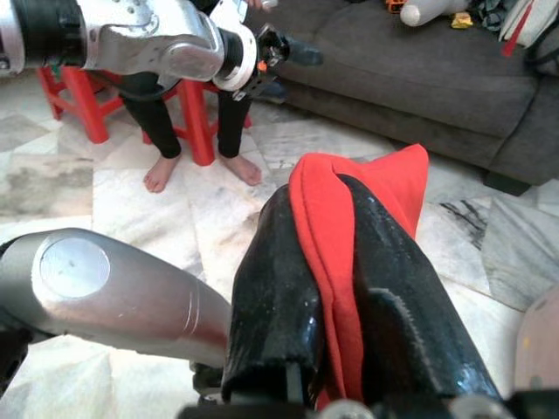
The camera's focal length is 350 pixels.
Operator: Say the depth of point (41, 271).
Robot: 0.286 meters
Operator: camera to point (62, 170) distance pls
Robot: 1.254 meters
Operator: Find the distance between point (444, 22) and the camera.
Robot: 1.047 meters
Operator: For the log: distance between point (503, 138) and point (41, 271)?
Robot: 1.165 meters
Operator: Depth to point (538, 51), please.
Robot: 0.906 meters
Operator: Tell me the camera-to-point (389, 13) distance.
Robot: 1.111 meters
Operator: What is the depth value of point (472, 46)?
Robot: 0.985 meters
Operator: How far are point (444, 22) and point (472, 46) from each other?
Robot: 0.127 meters
